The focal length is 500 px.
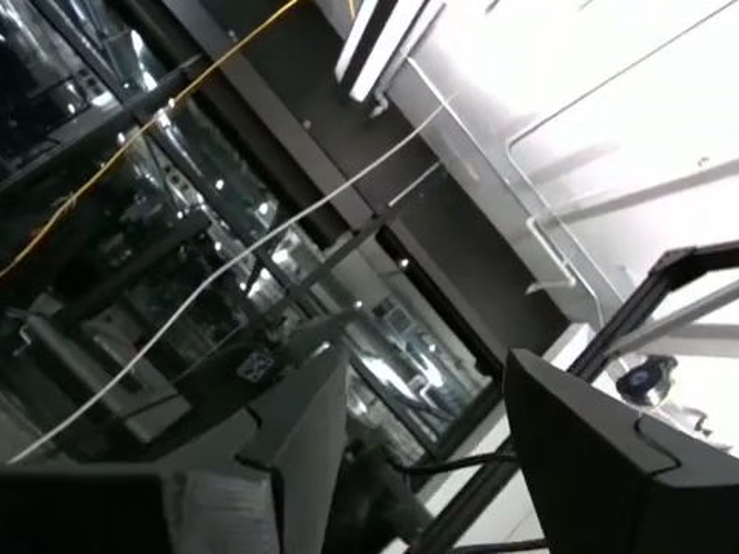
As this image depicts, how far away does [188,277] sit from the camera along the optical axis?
3323 millimetres

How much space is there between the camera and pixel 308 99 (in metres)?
3.67

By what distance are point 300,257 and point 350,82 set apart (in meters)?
1.70

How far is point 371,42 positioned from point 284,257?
2045 millimetres

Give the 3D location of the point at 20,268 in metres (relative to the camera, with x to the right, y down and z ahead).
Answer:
(-1.634, -0.040, 2.346)

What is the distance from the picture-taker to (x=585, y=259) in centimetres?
332.6

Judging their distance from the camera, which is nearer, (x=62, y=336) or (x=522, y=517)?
(x=62, y=336)

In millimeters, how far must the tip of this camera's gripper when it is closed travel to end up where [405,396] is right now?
3998

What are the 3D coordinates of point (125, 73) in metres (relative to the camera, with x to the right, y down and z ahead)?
(-1.709, -1.431, 3.513)

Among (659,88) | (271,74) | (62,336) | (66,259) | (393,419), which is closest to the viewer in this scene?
(62,336)

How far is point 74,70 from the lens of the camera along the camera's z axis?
134.60 inches

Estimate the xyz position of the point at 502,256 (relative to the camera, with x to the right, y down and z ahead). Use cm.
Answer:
(104.7, -16.3, 389.3)

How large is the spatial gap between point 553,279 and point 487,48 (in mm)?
1808

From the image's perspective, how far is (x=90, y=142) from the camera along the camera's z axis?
10.774ft

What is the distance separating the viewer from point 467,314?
3.79 m

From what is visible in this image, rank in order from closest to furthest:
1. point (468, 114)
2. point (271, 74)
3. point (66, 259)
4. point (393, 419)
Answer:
1. point (66, 259)
2. point (468, 114)
3. point (271, 74)
4. point (393, 419)

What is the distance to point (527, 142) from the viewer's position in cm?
297.9

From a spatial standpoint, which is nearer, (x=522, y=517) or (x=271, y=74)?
(x=522, y=517)

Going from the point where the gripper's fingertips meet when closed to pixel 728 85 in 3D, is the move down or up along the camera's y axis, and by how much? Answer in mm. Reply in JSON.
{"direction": "up", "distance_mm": 756}

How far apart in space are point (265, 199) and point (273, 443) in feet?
12.30

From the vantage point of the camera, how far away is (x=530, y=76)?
261.7 cm

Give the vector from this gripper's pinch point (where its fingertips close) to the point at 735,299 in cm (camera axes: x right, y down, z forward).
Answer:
(50.3, 1.1, 57.5)

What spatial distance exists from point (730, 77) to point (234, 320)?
3.08 m

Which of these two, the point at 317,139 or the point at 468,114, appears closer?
the point at 468,114

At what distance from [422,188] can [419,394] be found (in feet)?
5.37

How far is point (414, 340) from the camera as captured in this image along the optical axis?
401.8cm

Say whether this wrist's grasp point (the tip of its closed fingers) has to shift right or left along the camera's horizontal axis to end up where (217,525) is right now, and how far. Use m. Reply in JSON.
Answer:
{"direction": "left", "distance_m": 0.025}
